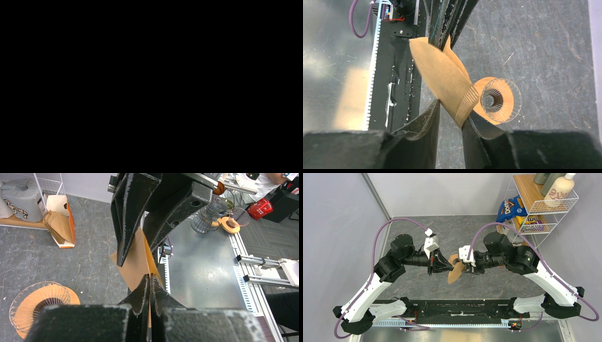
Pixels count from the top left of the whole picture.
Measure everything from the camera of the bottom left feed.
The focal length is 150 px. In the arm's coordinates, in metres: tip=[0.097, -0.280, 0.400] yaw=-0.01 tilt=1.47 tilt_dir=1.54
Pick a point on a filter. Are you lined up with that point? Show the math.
Filter: at (135, 261)
Going straight down, the gripper lands at: (122, 333)
Gap right in the image ~ -0.014 m (measured in the arm's xy plane; from this camera angle, the point appears right of the landing spot)
Gap up in the image ~ 0.023 m
Image right, in the arm's axes = (cos(yaw), sin(yaw)) = (cos(-0.01), sin(-0.01)) = (1.000, -0.010)
Image up, in the arm's axes = (-sin(yaw), cos(yaw)) = (0.010, 1.000)
Move = gap right * image right + gap up * image up = -0.014 * (1.000, -0.010) + 0.023 * (0.010, 1.000) = (-0.014, 0.023) m
New position = tip + move = (0.097, -0.280) + (-0.014, 0.023) = (0.083, -0.257) m
Distance to move = sqrt((-0.014)**2 + 0.023**2) = 0.027 m
Lined up (within 0.02 m)? 0.027 >= 0.02, so no
